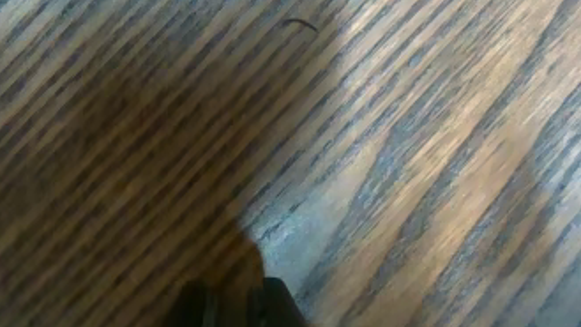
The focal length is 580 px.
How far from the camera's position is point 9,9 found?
0.257 ft

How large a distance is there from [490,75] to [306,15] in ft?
0.115

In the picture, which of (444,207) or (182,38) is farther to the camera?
(444,207)

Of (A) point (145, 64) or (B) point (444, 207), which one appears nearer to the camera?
(A) point (145, 64)

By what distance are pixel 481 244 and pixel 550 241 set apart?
0.014 metres

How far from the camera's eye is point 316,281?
104 millimetres

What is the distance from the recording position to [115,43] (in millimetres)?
84

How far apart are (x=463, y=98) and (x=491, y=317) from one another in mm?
43

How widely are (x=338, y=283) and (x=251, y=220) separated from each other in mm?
20

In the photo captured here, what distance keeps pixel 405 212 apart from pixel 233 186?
0.103 feet

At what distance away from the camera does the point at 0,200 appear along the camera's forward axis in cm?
8.5

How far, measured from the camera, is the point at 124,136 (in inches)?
3.47

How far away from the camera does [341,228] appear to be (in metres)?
0.102

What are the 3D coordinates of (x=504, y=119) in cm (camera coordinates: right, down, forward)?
(3.7, -0.8, 10.6)

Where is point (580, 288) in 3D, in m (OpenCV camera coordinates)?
(0.055, 0.024, 0.120)

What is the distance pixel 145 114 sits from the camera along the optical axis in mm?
88

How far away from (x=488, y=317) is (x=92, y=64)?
0.282 feet

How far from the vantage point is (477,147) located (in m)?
0.106

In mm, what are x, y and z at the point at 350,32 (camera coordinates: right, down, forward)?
(10, -21, 94)

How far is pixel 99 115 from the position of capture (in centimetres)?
8.6
